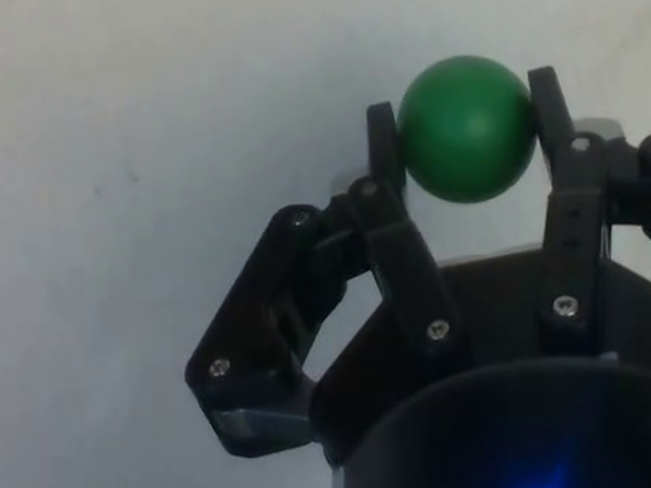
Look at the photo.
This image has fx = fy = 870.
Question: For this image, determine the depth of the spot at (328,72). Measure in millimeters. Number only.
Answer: 363

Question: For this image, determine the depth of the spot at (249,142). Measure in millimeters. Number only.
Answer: 378

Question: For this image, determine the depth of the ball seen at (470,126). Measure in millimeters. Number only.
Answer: 207

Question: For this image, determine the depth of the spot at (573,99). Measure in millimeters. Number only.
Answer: 373

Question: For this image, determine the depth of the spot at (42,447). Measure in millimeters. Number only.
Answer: 461

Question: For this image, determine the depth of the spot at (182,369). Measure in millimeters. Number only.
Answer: 441

